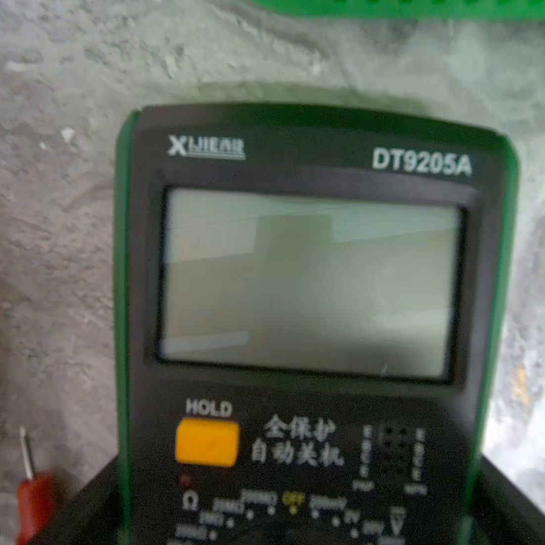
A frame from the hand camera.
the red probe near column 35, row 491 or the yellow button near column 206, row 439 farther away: the red probe
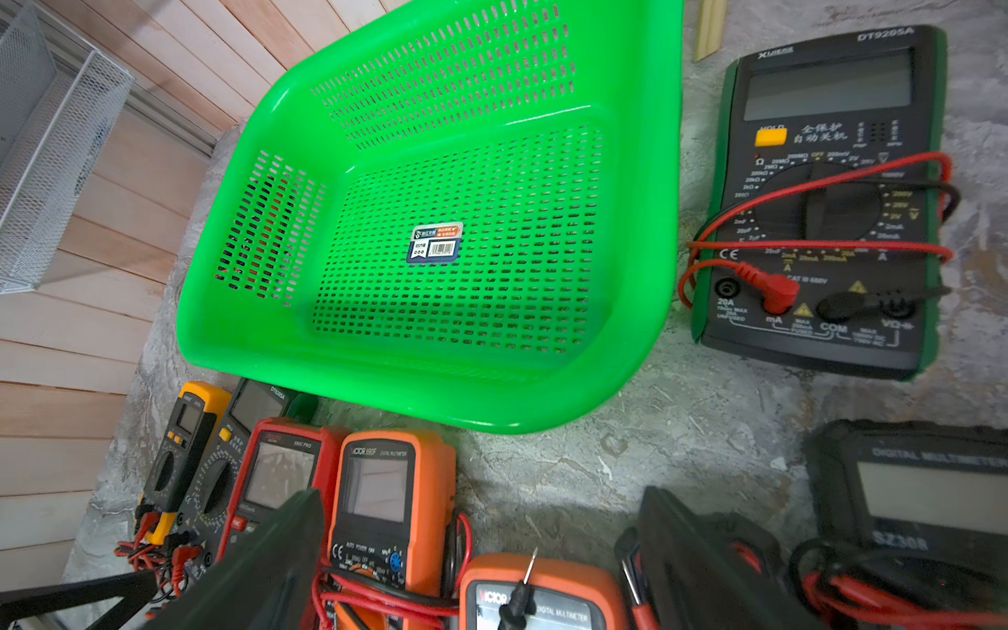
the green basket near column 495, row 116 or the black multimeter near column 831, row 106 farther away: the green basket
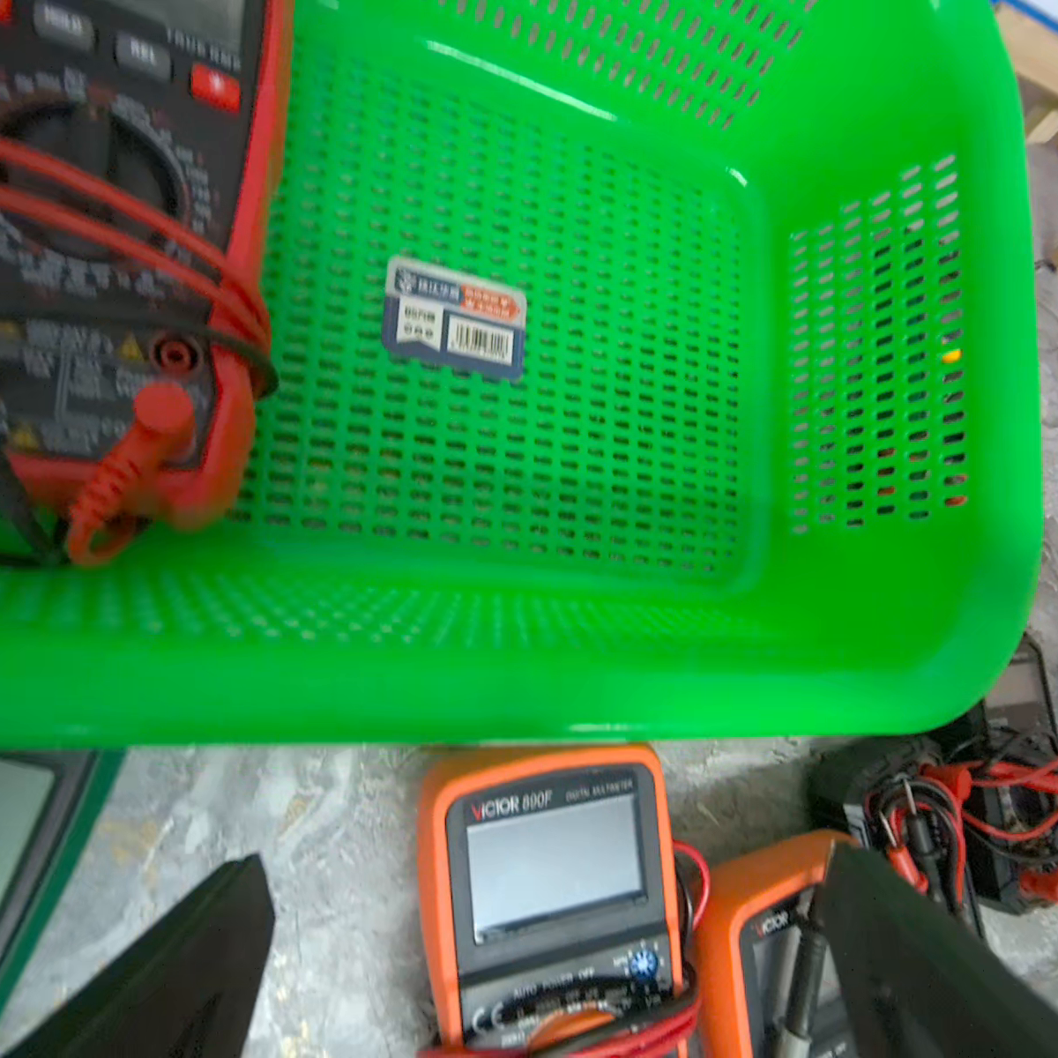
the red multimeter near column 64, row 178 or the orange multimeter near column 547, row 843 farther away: the orange multimeter
